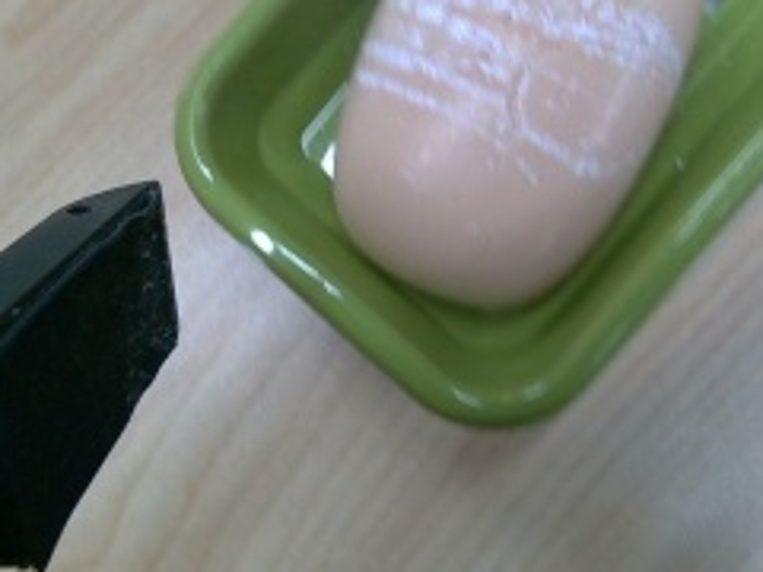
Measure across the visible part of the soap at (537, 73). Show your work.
Actual size ≈ 5.4 cm
Opposite edges: (380, 4), (659, 128)
Size in pixels = √((659 − 380)² + (128 − 4)²) = 305 px
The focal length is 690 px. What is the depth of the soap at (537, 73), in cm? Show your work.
Depth = focal length × actual size / size in pixels = 690 × 5.4 / 305 = 12.2 cm
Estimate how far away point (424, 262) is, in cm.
12.4
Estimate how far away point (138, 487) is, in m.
0.159
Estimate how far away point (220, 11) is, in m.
0.162
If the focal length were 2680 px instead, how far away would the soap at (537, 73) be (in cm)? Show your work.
Depth = focal length × actual size / size in pixels = 2680 × 5.4 / 305 = 47.4 cm
